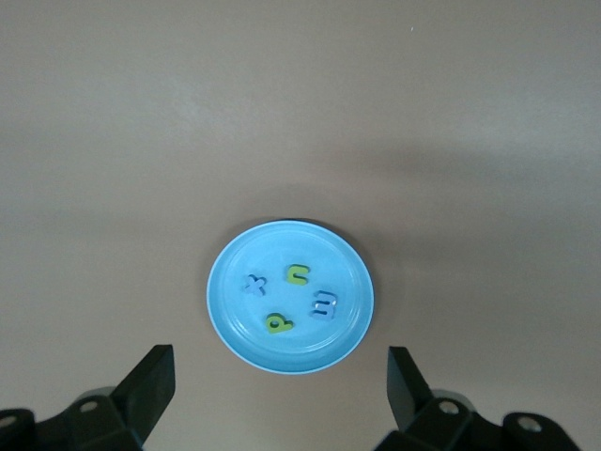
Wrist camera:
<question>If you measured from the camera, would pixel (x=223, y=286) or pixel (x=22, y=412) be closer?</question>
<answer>Pixel (x=22, y=412) is nearer.</answer>
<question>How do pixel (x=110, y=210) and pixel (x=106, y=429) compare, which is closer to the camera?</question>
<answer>The closer one is pixel (x=106, y=429).</answer>
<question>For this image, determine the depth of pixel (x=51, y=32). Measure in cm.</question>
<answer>It's about 39.7cm away.</answer>
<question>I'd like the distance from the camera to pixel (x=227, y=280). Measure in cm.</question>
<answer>About 45.2cm from the camera.</answer>
